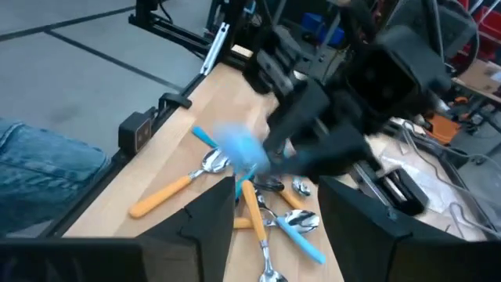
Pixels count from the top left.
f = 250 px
* **the light-blue handle near (307, 247) distance to camera:** 35.4 cm.
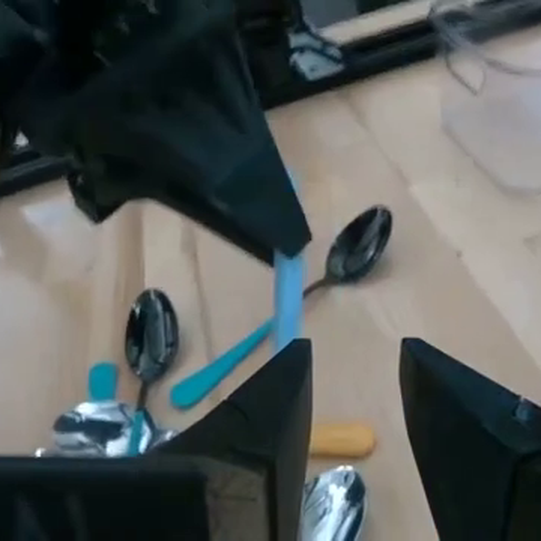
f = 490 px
* **the light-blue handle near (196, 385) distance to camera:** 31.6 cm.
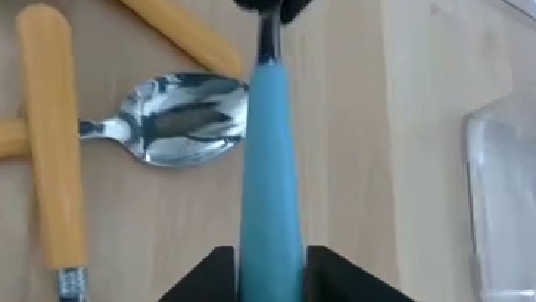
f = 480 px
* **the orange handle near (41, 24) distance to camera:** 16.9 cm.
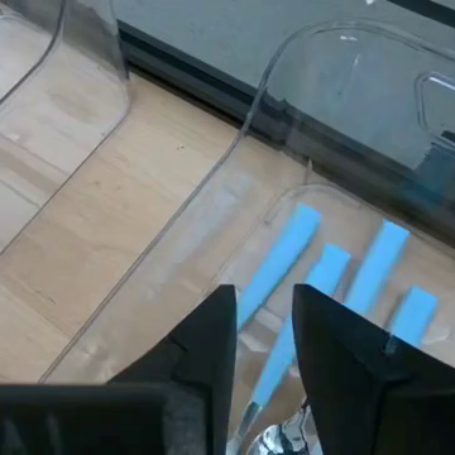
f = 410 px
* **the light-blue handle near (292, 242) distance to camera:** 22.5 cm.
